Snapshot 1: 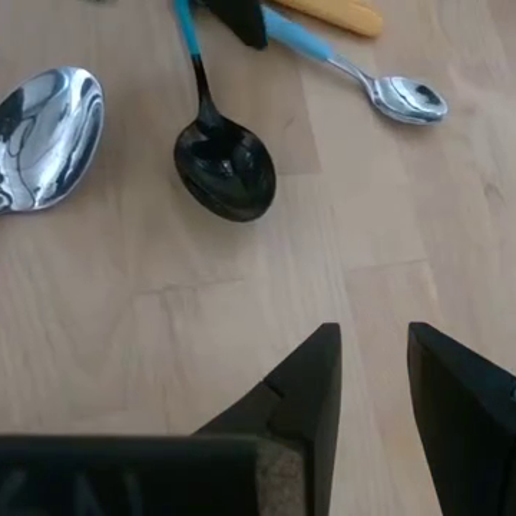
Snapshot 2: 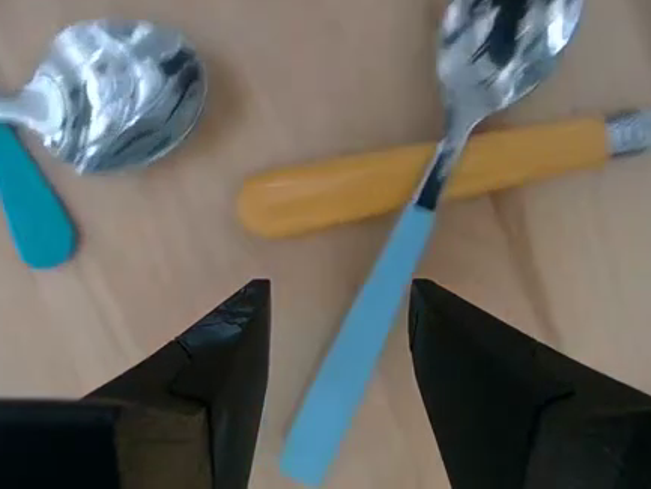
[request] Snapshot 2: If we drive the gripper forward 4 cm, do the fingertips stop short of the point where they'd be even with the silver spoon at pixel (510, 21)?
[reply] No
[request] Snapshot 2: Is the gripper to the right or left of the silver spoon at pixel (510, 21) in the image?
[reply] left
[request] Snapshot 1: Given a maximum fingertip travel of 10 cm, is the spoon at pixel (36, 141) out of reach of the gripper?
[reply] Yes
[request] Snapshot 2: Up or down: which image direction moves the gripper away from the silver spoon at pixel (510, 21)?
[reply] down
